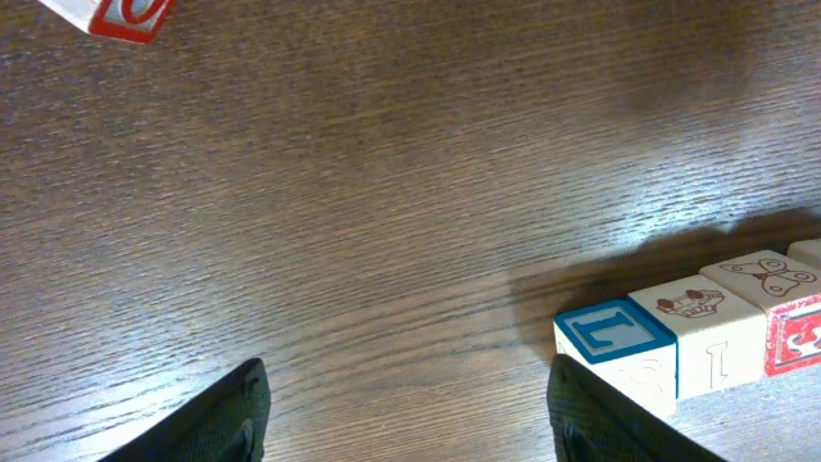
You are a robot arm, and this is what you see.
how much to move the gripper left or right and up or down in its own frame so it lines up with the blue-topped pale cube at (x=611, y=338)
Move the gripper 7.0cm to the right and 2.5cm down.
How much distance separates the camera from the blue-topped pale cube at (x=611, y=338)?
Close to 14.4cm.
